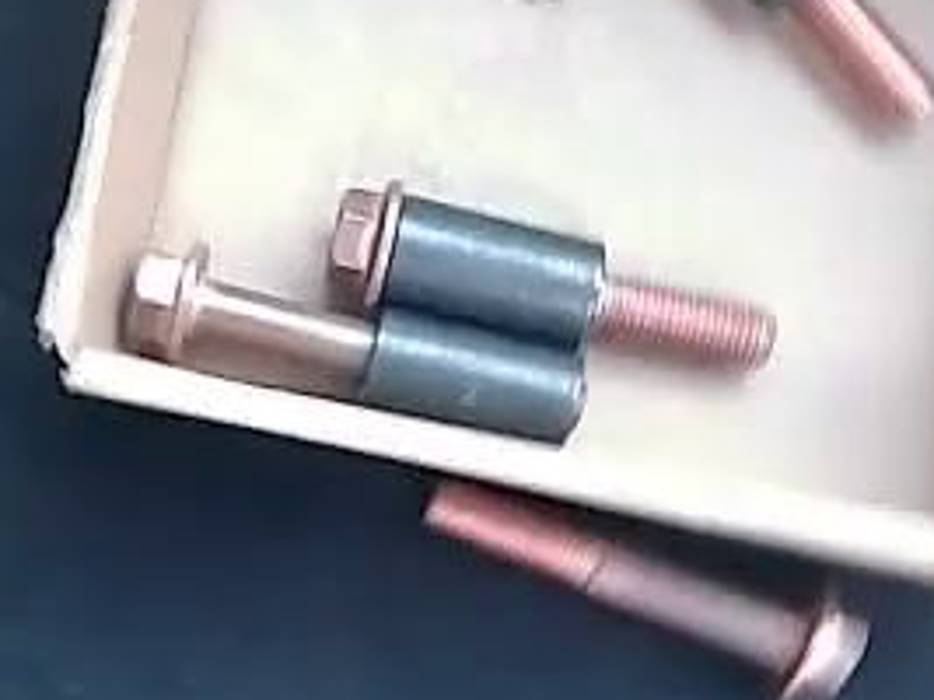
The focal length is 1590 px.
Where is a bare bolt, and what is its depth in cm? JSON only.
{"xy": [645, 593], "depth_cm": 26.9}
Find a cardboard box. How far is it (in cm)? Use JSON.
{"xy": [365, 1], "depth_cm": 26.5}
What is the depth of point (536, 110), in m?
0.27
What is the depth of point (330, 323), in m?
0.26
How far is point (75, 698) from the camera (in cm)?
27.4
